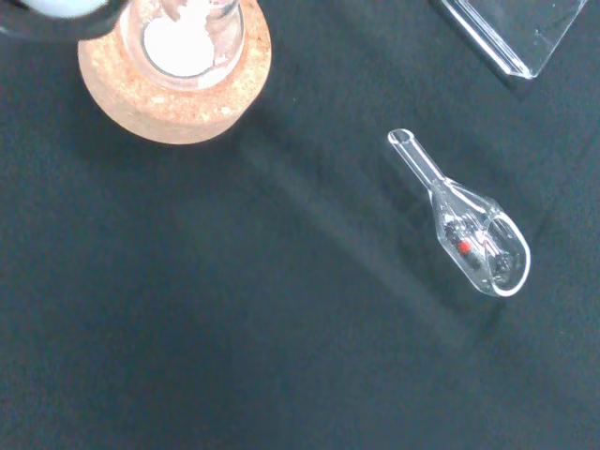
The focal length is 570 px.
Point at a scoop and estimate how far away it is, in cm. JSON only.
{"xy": [464, 219], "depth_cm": 30.1}
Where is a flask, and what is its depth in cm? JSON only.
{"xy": [184, 38], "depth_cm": 23.7}
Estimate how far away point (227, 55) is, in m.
0.24
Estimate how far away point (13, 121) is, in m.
0.23
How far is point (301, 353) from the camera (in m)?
0.27
